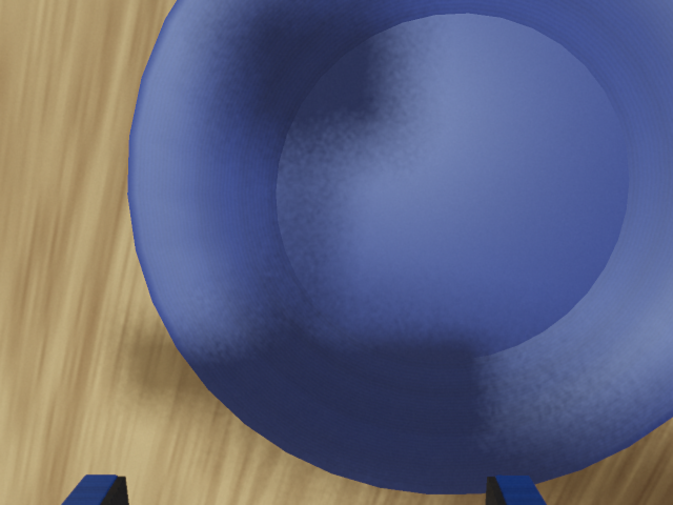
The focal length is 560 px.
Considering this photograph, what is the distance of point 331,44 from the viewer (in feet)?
0.585

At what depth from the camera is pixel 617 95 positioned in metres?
0.180

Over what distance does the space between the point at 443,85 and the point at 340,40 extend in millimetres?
37

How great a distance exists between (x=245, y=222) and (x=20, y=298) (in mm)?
95

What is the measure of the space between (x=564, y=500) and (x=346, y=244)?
0.460 feet

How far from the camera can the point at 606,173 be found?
0.616ft

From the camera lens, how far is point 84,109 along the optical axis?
19.2cm

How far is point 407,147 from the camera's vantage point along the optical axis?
18.8 cm

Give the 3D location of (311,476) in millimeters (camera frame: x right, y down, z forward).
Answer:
(-10, 92, 228)

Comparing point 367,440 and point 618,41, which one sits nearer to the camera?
point 618,41

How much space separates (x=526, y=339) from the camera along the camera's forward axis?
205mm

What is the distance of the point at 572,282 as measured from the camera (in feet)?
0.650

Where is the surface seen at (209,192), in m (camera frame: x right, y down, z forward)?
(-0.042, -0.020, 0.186)

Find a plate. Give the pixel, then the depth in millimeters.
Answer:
(415,227), 195 millimeters

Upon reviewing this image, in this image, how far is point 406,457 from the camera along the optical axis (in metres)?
0.204

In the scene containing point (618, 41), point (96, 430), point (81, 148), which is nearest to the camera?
point (618, 41)
